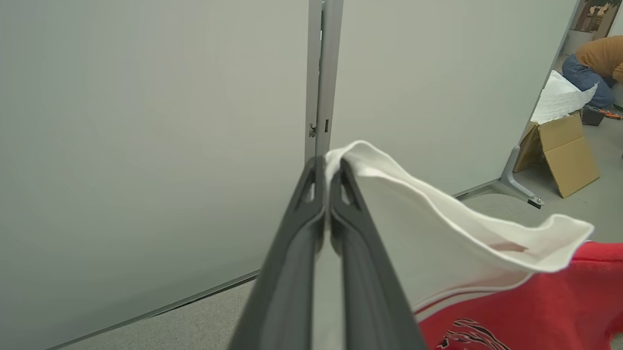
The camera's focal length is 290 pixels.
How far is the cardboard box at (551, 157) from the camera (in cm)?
109.5
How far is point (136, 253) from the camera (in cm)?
52.4
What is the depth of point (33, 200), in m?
0.400
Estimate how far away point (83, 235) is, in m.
0.461
